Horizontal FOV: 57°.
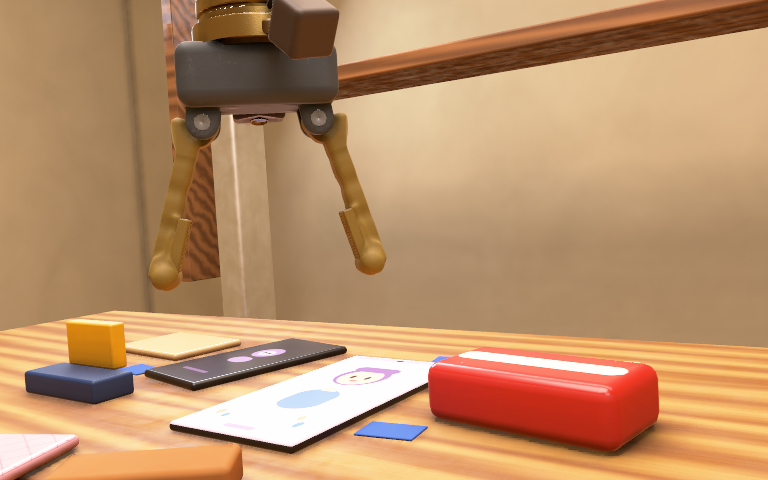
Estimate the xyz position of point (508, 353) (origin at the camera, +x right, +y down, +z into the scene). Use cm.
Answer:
(10.8, 9.9, 61.4)

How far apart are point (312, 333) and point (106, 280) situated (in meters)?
2.193

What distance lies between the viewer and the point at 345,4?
242.5 centimetres

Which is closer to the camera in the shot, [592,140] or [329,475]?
[329,475]

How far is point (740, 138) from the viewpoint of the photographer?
5.829ft

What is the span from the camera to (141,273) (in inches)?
122.76

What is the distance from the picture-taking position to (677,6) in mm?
1235

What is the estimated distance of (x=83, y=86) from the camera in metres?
2.905

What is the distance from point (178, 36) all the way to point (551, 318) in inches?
53.03

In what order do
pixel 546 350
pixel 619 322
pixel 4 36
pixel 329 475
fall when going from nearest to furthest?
1. pixel 329 475
2. pixel 546 350
3. pixel 619 322
4. pixel 4 36

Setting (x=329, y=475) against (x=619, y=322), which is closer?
(x=329, y=475)

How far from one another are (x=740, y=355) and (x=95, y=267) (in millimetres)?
2686

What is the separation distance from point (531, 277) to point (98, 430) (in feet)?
5.397

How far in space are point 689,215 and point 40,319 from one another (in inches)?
91.94

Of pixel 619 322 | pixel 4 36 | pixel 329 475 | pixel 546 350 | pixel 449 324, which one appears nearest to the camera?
pixel 329 475

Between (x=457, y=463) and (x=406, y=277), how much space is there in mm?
1871

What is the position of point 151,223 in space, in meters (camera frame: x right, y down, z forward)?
(-1.019, -0.072, 3.095)

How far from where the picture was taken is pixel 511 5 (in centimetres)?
208.9

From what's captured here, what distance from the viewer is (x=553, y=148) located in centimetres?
205.1

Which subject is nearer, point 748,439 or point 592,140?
point 748,439

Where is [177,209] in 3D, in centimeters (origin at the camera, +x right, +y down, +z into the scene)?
(-11.3, -1.7, 38.8)

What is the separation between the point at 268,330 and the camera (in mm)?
1105

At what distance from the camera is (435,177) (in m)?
2.278
